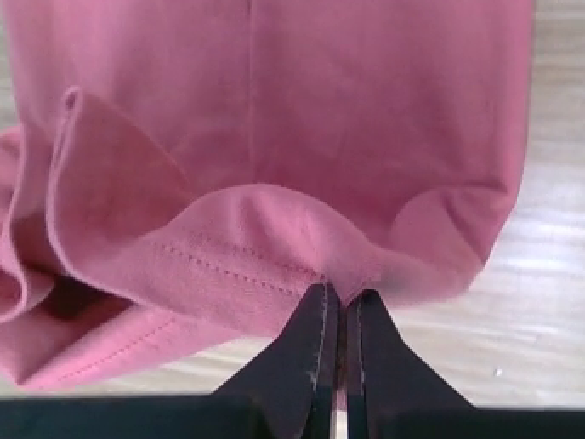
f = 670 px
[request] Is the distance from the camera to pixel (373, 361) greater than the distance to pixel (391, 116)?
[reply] no
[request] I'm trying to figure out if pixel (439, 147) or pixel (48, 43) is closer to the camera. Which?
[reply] Pixel (439, 147) is nearer the lens.
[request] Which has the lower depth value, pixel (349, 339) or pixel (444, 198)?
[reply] Pixel (349, 339) is nearer.
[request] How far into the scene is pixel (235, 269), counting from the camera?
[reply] That's 151 mm.
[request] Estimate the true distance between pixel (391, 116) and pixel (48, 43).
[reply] They're about 166 mm apart.
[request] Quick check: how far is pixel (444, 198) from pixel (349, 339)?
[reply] Roughly 155 mm in a straight line.
